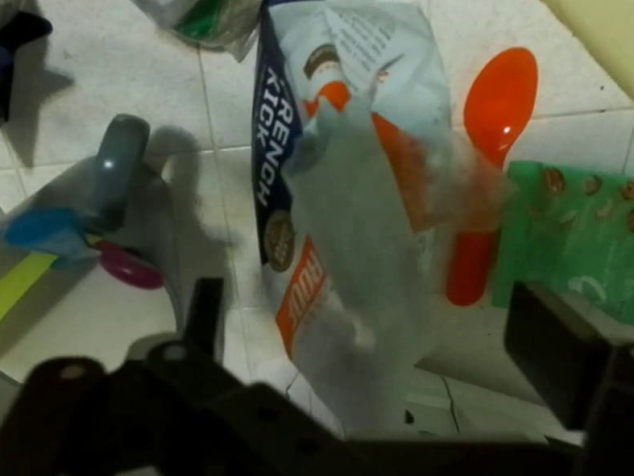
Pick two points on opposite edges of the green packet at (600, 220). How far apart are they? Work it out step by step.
True size ~ 7.0 cm
Edge pixels: (589, 300), (607, 174)
Size in the image = sqrt((607 - 589)**2 + (300 - 174)**2) = 127 px
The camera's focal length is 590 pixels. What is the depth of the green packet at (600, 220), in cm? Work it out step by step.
Depth = focal length * true size / size in the image = 590 * 7.0 / 127 = 32.5 cm
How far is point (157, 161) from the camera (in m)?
0.320
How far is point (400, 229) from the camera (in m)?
0.162
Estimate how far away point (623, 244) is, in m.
0.324
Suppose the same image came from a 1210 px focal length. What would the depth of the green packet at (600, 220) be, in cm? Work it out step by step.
Depth = focal length * true size / size in the image = 1210 * 7.0 / 127 = 66.7 cm
